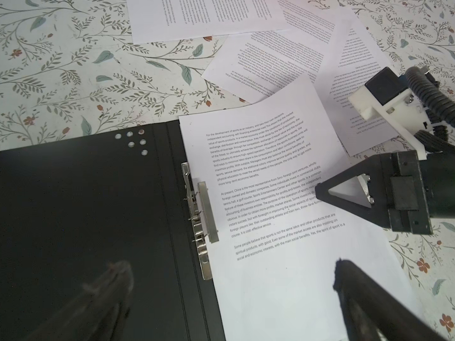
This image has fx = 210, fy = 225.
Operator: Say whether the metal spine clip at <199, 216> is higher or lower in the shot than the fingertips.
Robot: higher
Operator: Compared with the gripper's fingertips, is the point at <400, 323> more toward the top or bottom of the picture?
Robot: bottom
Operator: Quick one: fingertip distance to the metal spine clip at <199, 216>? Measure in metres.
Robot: 0.183
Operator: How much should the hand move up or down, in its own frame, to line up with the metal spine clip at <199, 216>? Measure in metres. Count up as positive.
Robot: -0.101
